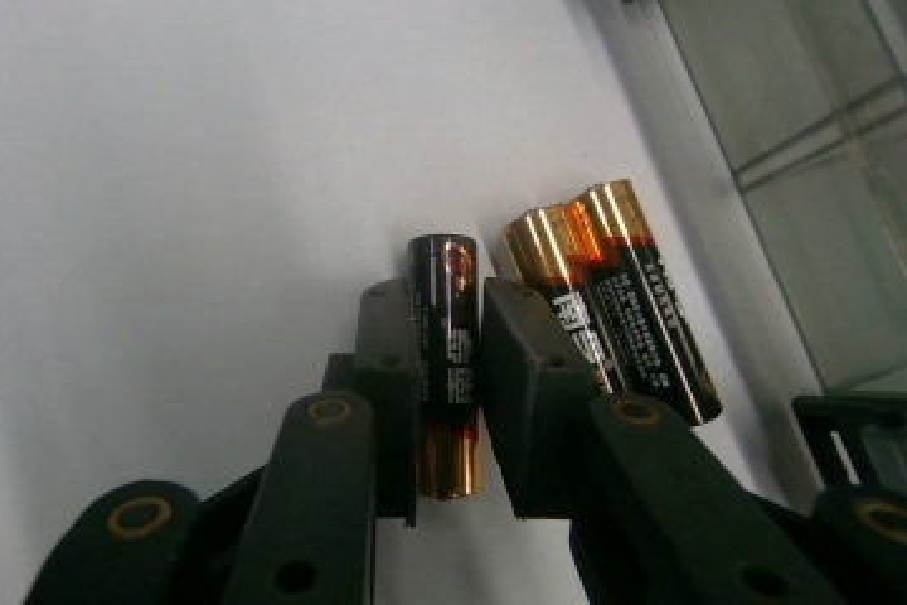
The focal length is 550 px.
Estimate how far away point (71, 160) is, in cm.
12.0
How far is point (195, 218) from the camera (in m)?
0.119
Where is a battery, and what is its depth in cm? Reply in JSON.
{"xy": [623, 263], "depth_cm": 10.5}
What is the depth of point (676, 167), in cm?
12.1
